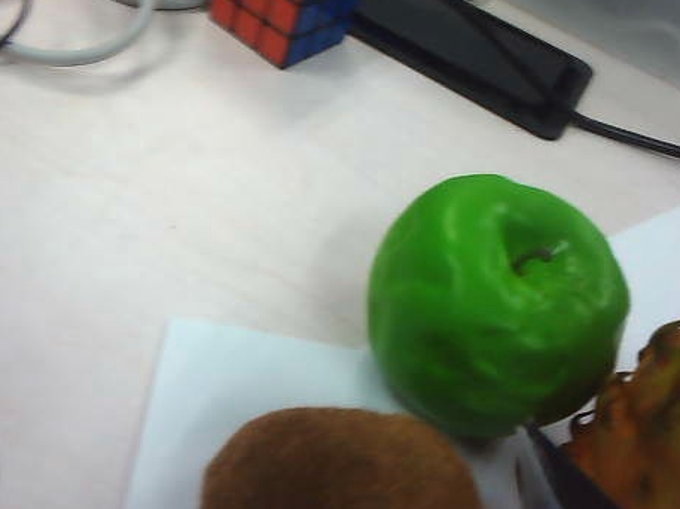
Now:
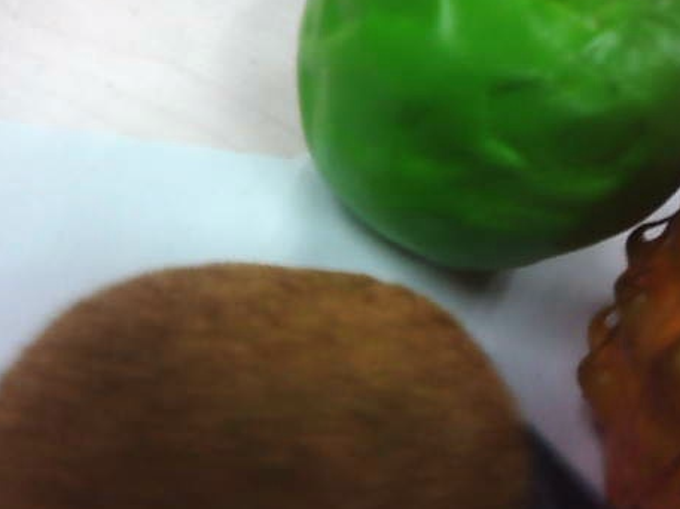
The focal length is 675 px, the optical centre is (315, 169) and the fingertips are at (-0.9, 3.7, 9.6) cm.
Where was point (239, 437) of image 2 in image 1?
out of view
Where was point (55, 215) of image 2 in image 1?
[215, 384]
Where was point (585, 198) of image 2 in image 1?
[535, 398]
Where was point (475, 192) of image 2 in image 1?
[471, 389]
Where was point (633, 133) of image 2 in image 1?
[560, 362]
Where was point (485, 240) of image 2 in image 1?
[478, 419]
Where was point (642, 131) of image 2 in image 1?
[565, 361]
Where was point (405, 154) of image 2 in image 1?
[431, 362]
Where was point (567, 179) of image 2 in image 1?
[524, 386]
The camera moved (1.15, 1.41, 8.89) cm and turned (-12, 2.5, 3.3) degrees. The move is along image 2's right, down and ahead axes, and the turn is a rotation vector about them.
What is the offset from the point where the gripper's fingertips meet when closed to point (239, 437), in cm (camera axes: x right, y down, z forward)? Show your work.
Same point in image 1: out of view, so can't triangulate
Depth by eye: about 7.6 cm
Right of the camera = (x - centre x) * depth / focal length = (239 - 315) * 7.6 / 675 = -0.9 cm
Down from the camera = (y - centre y) * depth / focal length = (437 - 169) * 7.6 / 675 = 3.0 cm
Offset = (right, down, depth) - fingertips = (-0.9, 3.0, 7.6) - (-0.9, 3.7, 9.6) = (0.0, -0.7, -2.0) cm
If I closed now, would that point be between the fingertips? maybe
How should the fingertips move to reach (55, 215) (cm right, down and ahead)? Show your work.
Same point in image 1: (215, 384)
Lens distortion: small
With the camera's turn undone = (215, 384) rotated by (12, -2.5, -3.3) degrees = (198, 243)
Disparity in x = 198 - 55 = 143 px
Pixels from centre = 198 - 315 = -117 px
Depth = (focal length * move right - pixels from centre * move ahead) / disparity = (675 * 1.15 - (-117) * 8.89) / 143 = (776.25 - (-1040.13)) / 143 = 1816.38 / 143 = 12.7 cm
Right of the camera = (x - centre x) * depth / focal length = (55 - 315) * 12.7 / 675 = -4.9 cm
Down from the camera = (y - centre y) * depth / focal length = (215 - 169) * 12.7 / 675 = 0.9 cm
Offset = (right, down, depth) - fingertips = (-4.9, 0.9, 12.7) - (-0.9, 3.7, 9.6) = (-4.0, -2.8, 3.1) cm
If I closed now, would that point be between the fingertips? no
